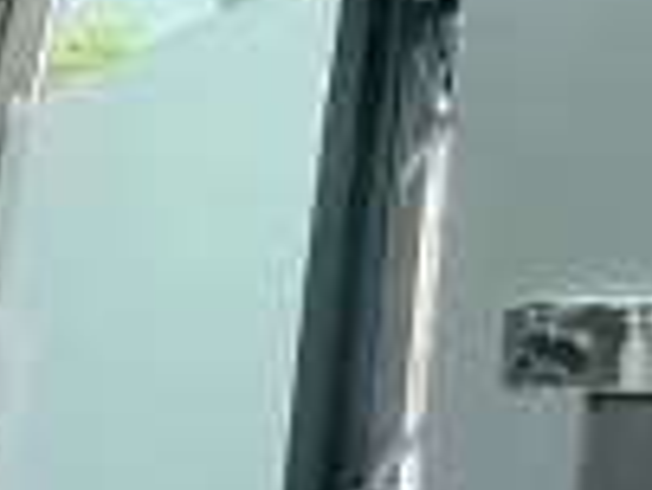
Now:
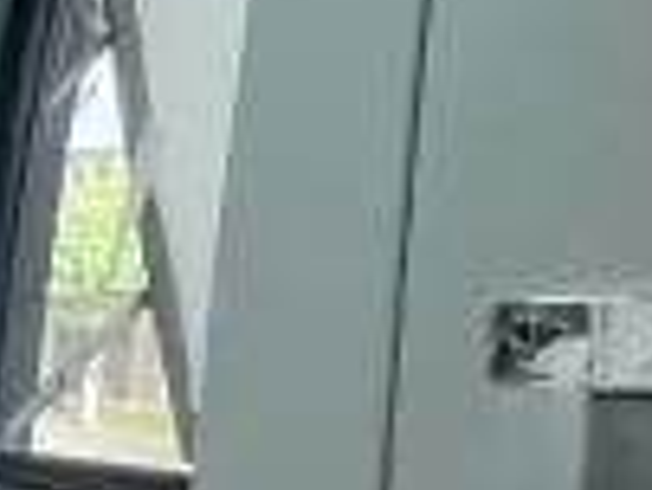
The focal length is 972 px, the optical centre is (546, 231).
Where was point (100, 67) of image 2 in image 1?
[442, 139]
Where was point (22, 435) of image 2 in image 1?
[390, 478]
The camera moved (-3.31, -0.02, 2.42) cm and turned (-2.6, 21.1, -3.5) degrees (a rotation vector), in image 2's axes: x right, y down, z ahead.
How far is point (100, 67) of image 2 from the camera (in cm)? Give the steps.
In image 1: (442, 139)
Lens distortion: too large to triangulate
Depth ~ 124.7 cm
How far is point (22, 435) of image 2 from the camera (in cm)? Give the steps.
In image 1: (390, 478)
Lens distortion: too large to triangulate
Depth ~ 110.2 cm
